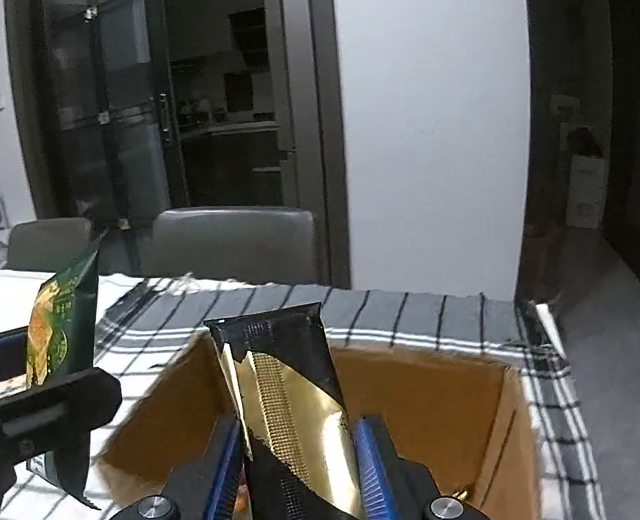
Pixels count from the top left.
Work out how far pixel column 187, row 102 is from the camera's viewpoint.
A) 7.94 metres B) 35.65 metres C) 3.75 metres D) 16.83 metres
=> C
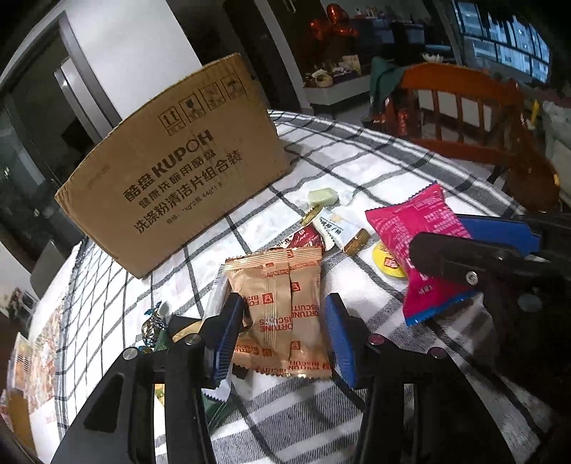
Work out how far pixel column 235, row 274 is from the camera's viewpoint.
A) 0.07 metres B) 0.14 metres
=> B
